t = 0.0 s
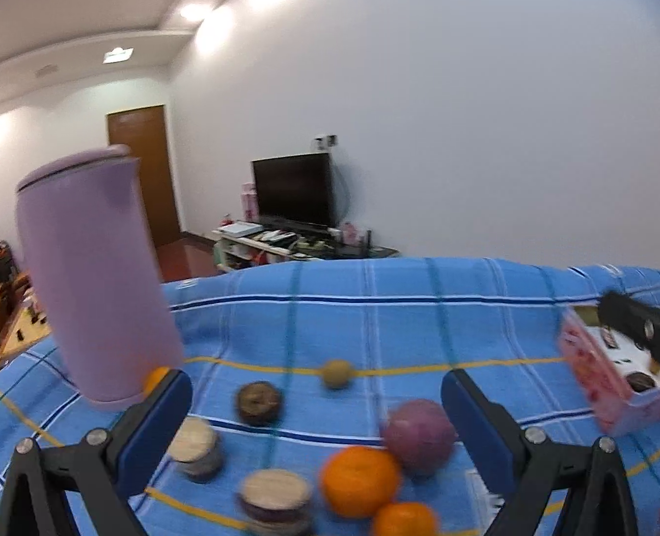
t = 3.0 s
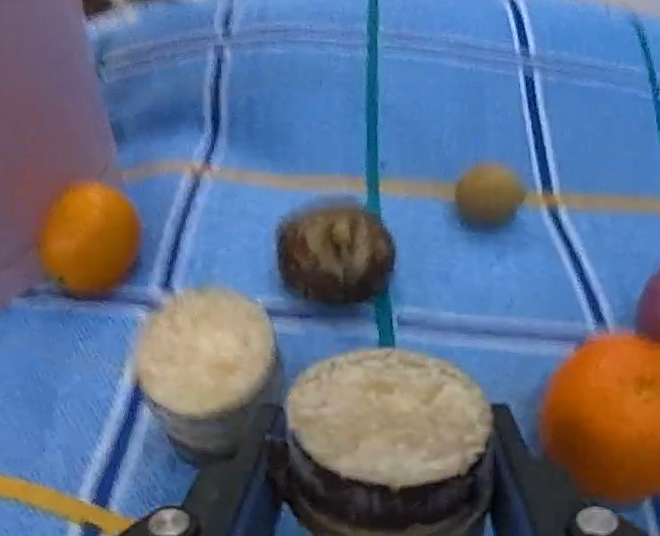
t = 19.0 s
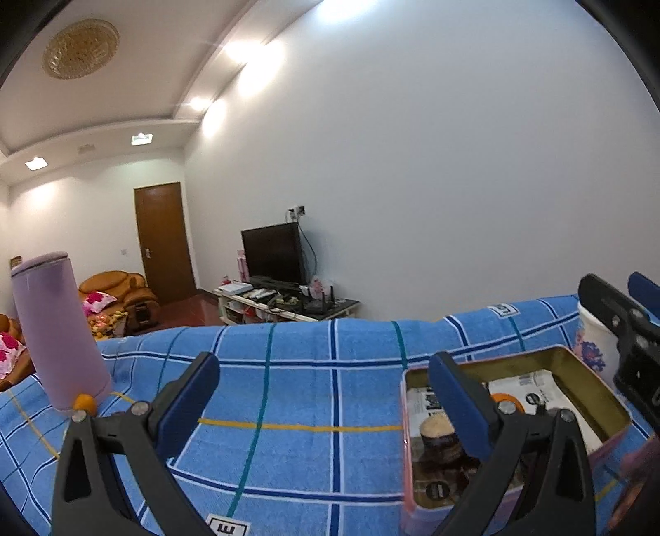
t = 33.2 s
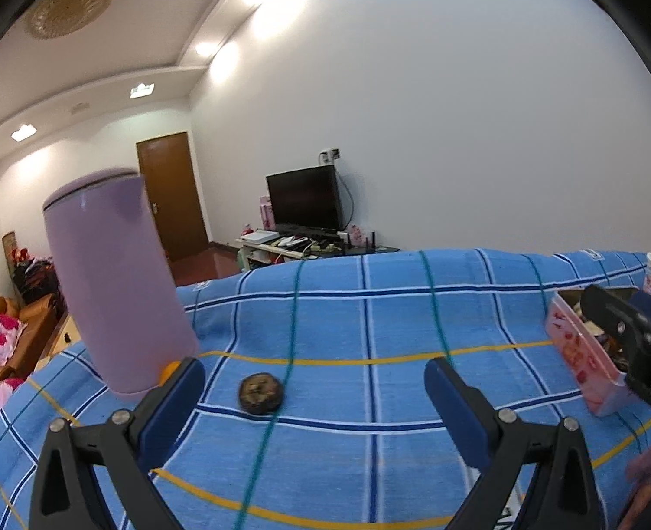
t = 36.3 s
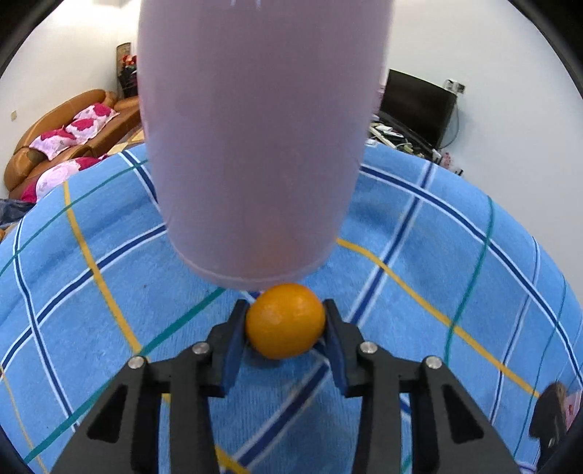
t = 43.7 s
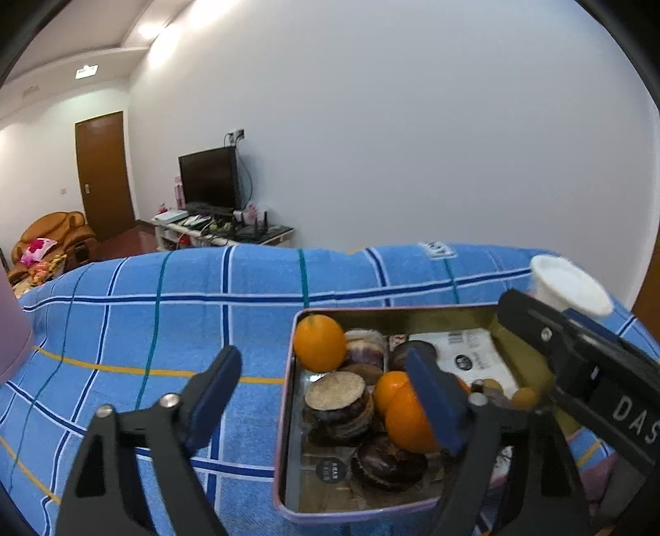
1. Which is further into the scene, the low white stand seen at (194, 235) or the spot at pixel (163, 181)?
The spot at pixel (163, 181).
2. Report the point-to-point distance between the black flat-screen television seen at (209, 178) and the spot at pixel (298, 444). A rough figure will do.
1852 millimetres.
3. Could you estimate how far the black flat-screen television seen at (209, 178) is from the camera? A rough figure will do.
1576 millimetres.
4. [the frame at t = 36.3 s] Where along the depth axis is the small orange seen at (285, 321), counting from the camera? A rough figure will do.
89 millimetres.
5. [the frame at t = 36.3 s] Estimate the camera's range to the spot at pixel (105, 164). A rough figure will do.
158 millimetres.
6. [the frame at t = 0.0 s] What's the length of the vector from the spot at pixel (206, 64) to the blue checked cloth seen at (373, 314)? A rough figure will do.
3405 millimetres.
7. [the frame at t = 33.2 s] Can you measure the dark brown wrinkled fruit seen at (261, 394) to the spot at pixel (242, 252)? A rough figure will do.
2447 millimetres.
